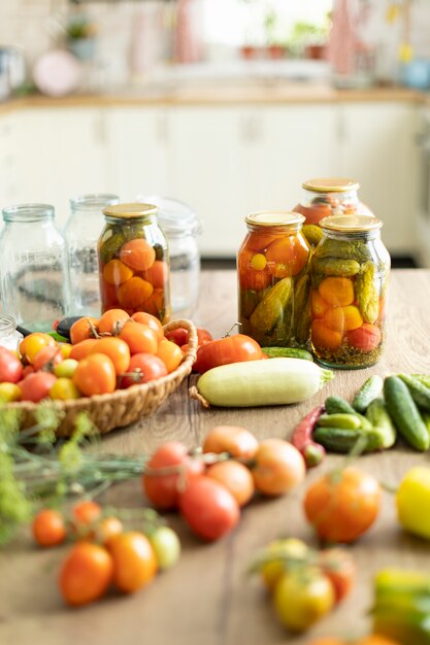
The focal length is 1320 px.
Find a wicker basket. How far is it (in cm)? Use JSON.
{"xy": [121, 400], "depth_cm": 155.0}
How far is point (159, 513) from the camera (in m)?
1.43
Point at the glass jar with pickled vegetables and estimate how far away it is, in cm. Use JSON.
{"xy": [349, 292], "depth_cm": 173.8}
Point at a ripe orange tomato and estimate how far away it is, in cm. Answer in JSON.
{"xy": [342, 504], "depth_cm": 135.8}
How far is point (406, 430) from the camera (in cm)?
157.5
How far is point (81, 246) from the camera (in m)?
2.03
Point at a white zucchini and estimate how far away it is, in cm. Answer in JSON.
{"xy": [262, 382], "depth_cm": 165.9}
